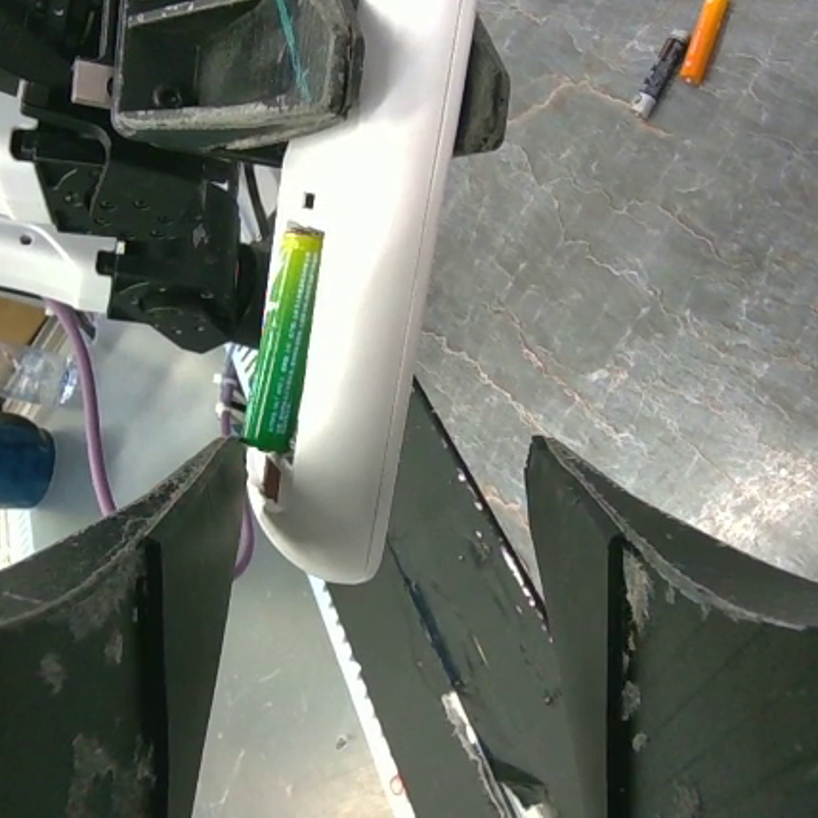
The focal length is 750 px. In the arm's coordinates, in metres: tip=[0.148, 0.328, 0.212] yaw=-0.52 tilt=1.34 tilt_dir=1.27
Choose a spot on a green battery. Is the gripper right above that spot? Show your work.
Green battery: at (279, 337)
Spot straight below the gripper: (382, 451)
Gap right in the picture ~ -0.004 m
Gap up in the picture ~ 0.019 m
Picture right, in the arm's axes = (cos(yaw), sin(yaw)) = (cos(-0.52), sin(-0.52)) = (0.868, -0.497)
Picture up, in the arm's axes = (-sin(yaw), cos(yaw)) = (0.497, 0.868)
Move = gap right * picture right + gap up * picture up = -0.004 * (0.868, -0.497) + 0.019 * (0.497, 0.868) = (0.006, 0.018) m
New position = tip + move = (0.148, 0.328) + (0.006, 0.018) = (0.154, 0.346) m
Length of the move = sqrt(0.006**2 + 0.018**2) = 0.019 m
Lined up (within 0.02 m)? 0.019 < 0.02, so yes
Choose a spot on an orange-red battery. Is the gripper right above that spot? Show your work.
Orange-red battery: at (706, 35)
Spot straight below the gripper: (382, 451)
Gap right in the picture ~ 0.029 m
Gap up in the picture ~ 0.225 m
Picture right, in the arm's axes = (cos(yaw), sin(yaw)) = (cos(-0.52), sin(-0.52)) = (0.868, -0.497)
Picture up, in the arm's axes = (-sin(yaw), cos(yaw)) = (0.497, 0.868)
Move = gap right * picture right + gap up * picture up = 0.029 * (0.868, -0.497) + 0.225 * (0.497, 0.868) = (0.137, 0.181) m
New position = tip + move = (0.148, 0.328) + (0.137, 0.181) = (0.285, 0.509) m
Length of the move = sqrt(0.137**2 + 0.181**2) = 0.227 m
Lined up (within 0.02 m)? 0.227 >= 0.02, so no
